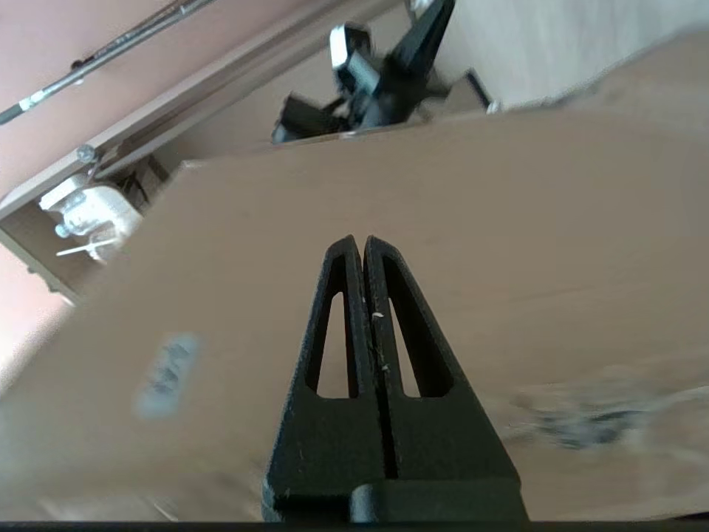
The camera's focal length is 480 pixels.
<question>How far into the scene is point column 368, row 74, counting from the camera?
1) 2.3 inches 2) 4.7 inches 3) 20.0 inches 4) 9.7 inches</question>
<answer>3)</answer>
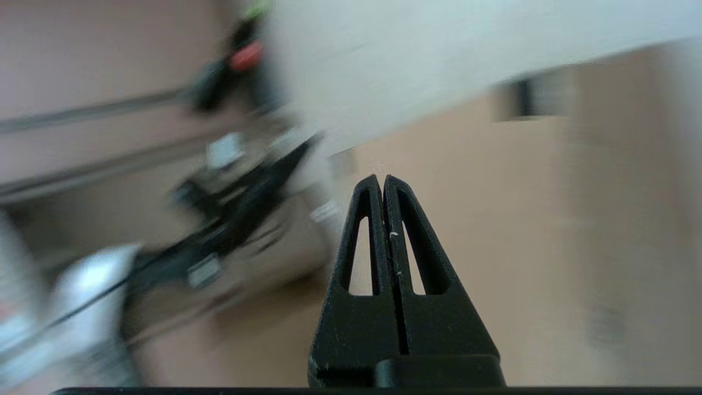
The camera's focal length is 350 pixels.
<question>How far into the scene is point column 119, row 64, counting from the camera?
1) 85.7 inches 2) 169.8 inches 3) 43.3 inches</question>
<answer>3)</answer>
